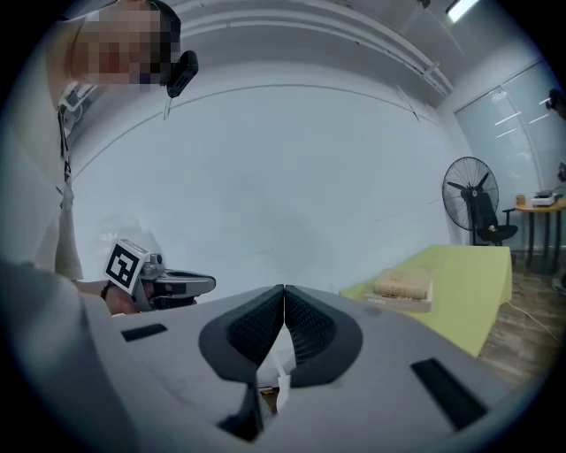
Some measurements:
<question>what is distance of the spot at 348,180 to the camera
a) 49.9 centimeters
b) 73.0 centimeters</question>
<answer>b</answer>
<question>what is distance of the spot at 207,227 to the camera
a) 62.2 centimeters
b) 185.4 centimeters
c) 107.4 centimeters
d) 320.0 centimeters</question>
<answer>a</answer>
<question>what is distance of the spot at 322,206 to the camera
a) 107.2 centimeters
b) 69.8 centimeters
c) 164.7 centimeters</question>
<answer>b</answer>
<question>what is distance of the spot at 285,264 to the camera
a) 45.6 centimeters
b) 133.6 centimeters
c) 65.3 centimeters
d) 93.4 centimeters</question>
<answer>c</answer>
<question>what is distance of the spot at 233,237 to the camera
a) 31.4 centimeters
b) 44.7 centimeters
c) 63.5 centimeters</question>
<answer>c</answer>
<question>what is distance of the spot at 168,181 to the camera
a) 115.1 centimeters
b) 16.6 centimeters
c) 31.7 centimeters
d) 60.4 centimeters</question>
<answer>d</answer>
